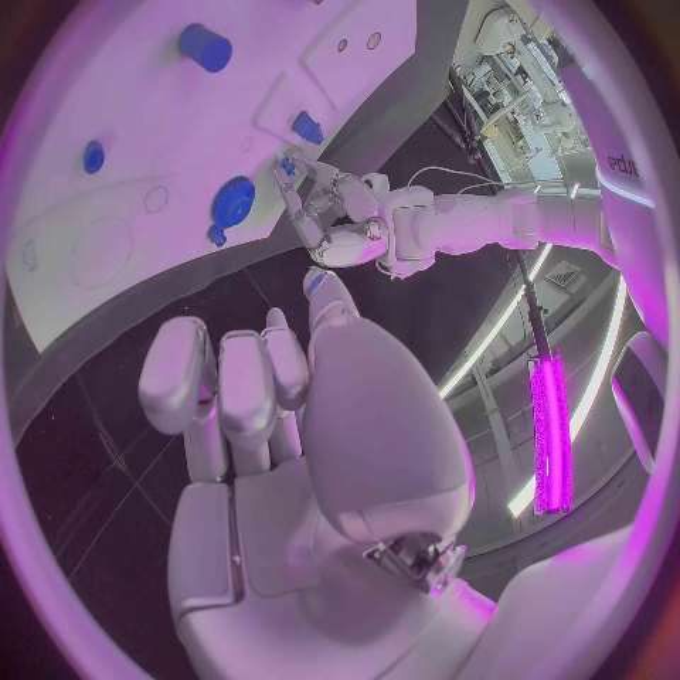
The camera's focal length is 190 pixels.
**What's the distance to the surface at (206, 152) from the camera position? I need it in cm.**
11.8

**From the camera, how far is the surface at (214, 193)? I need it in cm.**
16.7

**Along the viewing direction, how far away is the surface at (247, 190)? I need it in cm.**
19.3

